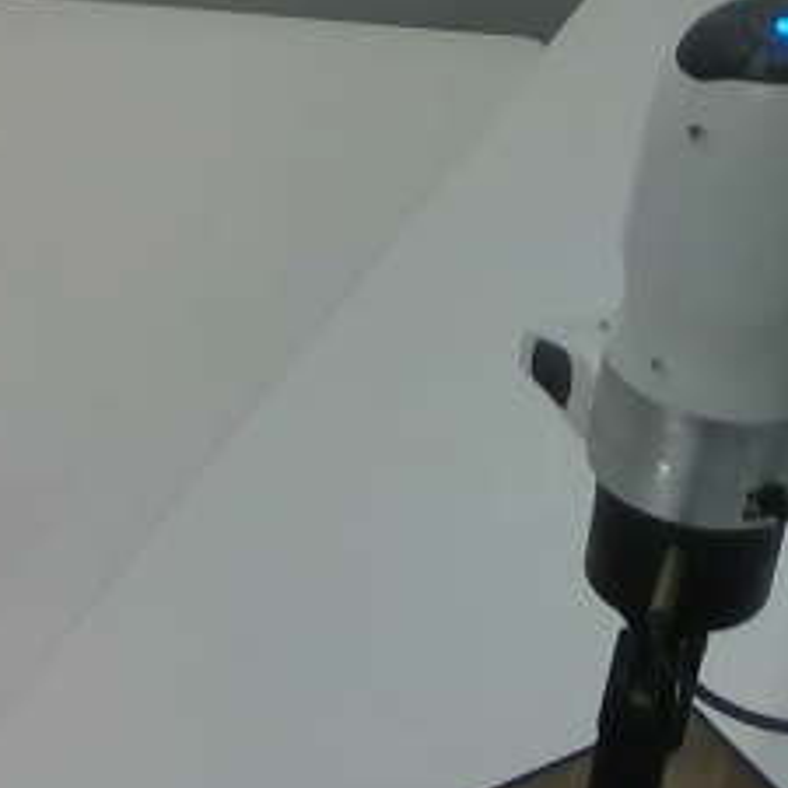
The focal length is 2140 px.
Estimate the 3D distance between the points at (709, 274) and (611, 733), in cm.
18.6
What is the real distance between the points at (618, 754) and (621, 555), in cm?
7.5
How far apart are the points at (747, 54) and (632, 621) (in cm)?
22.6
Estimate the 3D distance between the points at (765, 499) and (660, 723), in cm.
9.4
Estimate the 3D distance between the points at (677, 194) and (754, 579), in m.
0.17
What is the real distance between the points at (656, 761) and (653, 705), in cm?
2.2
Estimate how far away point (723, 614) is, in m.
0.80
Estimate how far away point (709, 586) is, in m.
0.79
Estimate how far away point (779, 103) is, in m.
0.68
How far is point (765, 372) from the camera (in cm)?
73.4
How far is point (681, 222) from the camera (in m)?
0.71
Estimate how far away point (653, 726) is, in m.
0.79
